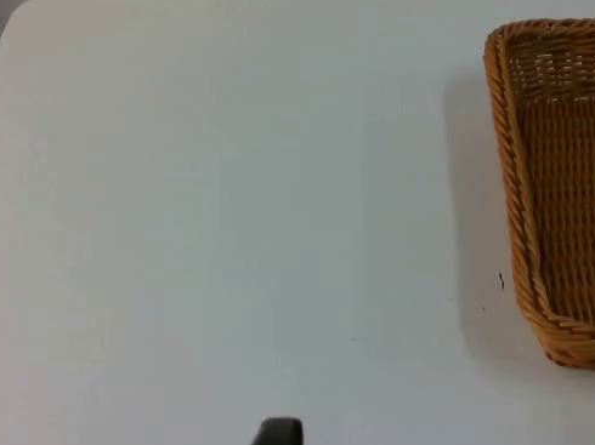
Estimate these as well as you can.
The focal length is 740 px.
the spot at (562, 416) further from lens than the spot at (494, 249)
Answer: no
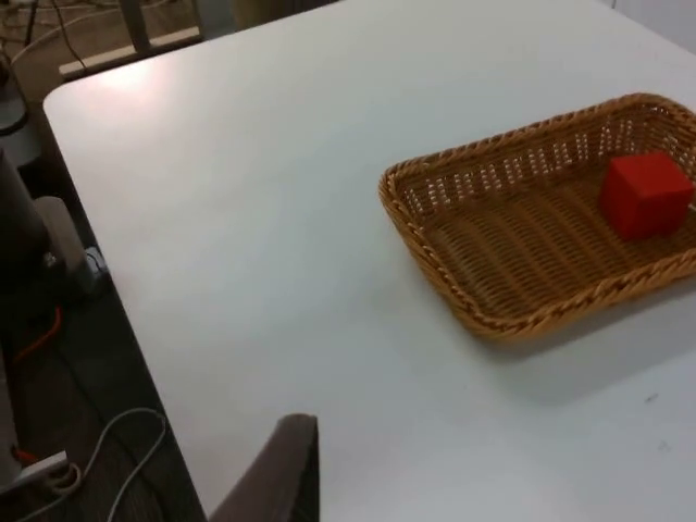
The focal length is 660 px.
the spot at (601, 100) further from lens than the spot at (506, 250)
Answer: yes
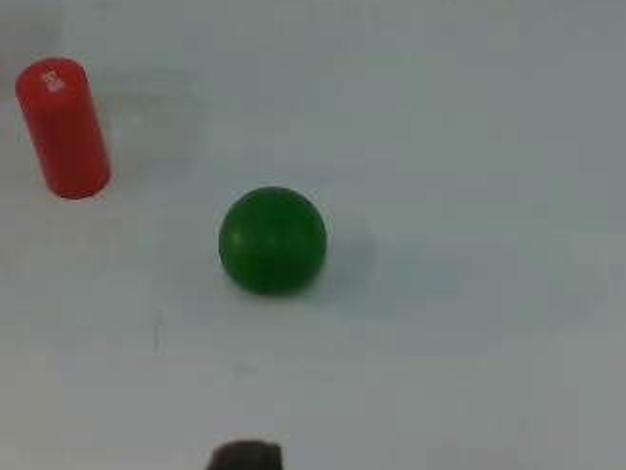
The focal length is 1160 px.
the spot at (581, 63) further from lens than the spot at (343, 392)
Answer: yes
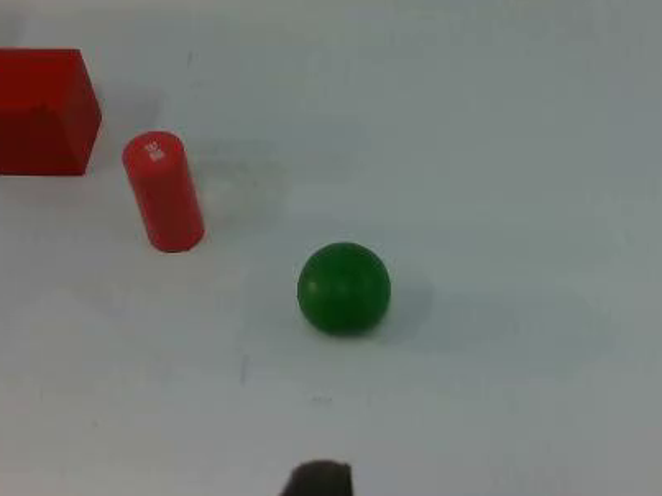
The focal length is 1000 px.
the spot at (99, 482) further from lens than the spot at (567, 222)
Answer: no
